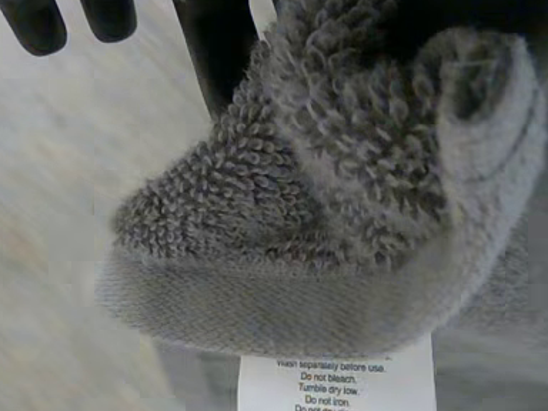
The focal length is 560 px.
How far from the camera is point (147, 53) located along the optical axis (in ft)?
2.105

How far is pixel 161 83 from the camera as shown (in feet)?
2.099

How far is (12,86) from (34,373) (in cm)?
29.5

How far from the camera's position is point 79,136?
0.599 meters

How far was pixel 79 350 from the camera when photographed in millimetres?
557

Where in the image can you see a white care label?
(337, 386)

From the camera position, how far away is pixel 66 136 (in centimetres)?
59.6

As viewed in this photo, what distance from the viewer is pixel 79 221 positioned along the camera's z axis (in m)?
0.582

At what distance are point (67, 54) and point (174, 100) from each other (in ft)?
0.411

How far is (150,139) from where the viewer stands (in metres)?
0.622

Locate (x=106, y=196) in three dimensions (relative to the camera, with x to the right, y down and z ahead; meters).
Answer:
(-0.178, -0.010, 0.595)

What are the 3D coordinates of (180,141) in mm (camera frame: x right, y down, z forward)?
(-105, -72, 632)

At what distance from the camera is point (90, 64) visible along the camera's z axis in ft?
2.030

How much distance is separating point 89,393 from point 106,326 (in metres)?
0.066

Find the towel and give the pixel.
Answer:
(363, 209)

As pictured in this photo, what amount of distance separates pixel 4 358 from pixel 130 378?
0.393 ft
